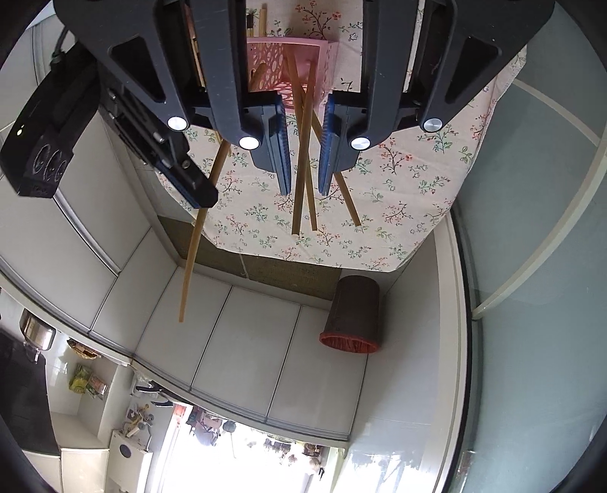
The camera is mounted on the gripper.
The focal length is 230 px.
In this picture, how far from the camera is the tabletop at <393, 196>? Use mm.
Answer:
360 mm
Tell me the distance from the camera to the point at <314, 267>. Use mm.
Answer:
1073 mm
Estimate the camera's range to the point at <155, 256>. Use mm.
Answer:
1104 mm
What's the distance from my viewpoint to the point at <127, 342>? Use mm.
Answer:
904 mm
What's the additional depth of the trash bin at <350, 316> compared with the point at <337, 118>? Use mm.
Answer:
841 mm
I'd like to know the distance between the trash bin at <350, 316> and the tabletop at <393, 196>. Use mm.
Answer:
667 mm
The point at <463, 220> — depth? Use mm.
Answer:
333 mm
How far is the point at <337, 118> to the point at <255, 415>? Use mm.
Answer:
1166 mm
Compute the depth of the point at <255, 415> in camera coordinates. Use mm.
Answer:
853 mm
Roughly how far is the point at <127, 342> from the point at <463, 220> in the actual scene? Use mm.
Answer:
1453 mm
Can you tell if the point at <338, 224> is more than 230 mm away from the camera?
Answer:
yes
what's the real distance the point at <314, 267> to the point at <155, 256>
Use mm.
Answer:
863 mm
